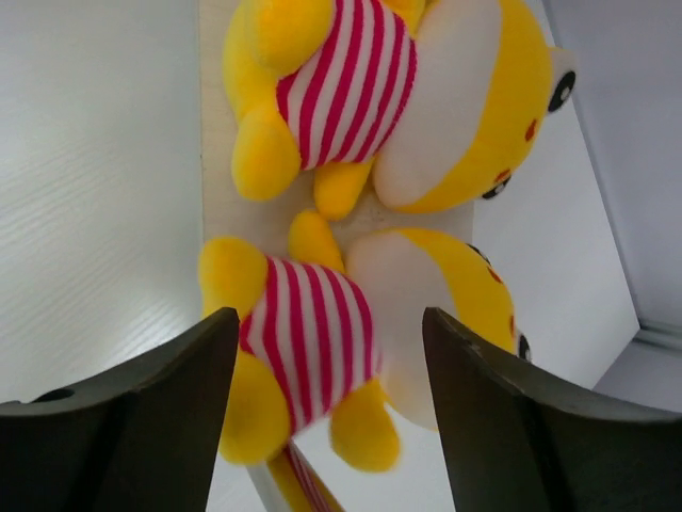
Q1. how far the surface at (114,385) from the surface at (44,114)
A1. They're about 231 millimetres apart.

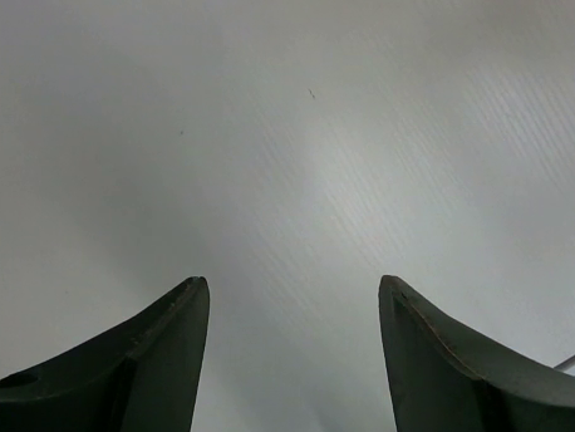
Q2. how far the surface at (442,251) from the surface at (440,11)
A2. They're about 156 millimetres apart.

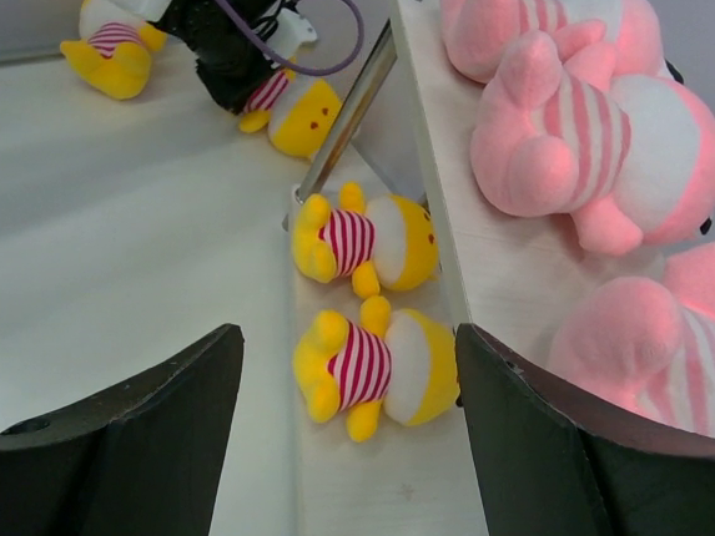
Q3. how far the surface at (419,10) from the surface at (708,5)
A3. They're about 286 millimetres apart.

